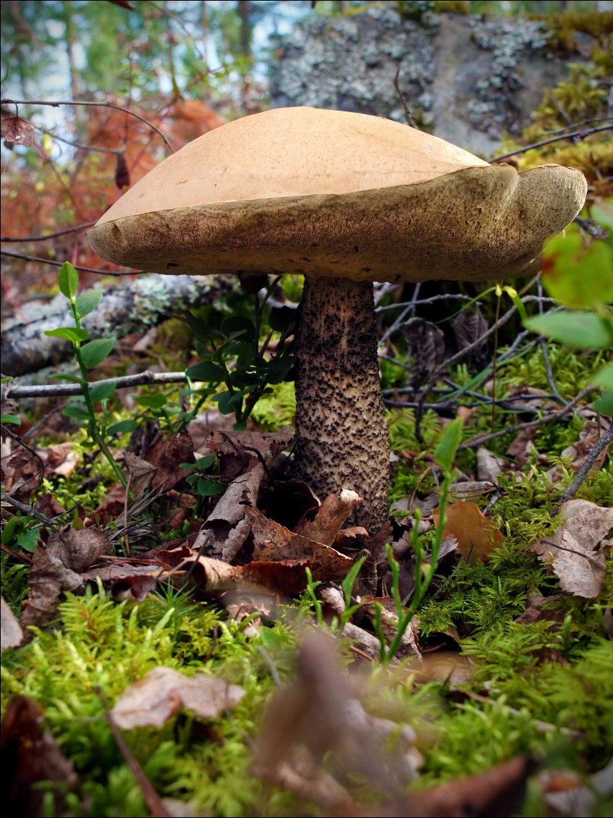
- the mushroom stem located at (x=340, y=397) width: 27 mm
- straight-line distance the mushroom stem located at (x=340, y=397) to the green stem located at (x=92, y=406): 77 mm
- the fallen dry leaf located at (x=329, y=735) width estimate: 28 mm
